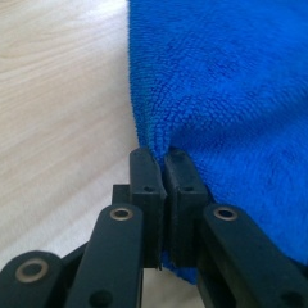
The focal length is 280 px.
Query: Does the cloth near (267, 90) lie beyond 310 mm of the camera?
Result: Nope
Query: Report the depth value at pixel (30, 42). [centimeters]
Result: Roughly 16.8 cm
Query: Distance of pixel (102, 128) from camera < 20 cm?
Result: Yep
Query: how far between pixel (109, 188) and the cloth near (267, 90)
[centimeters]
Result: Roughly 8.2 cm
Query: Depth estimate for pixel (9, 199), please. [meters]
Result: Roughly 0.122 m
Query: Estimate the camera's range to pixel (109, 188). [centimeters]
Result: Roughly 12.8 cm
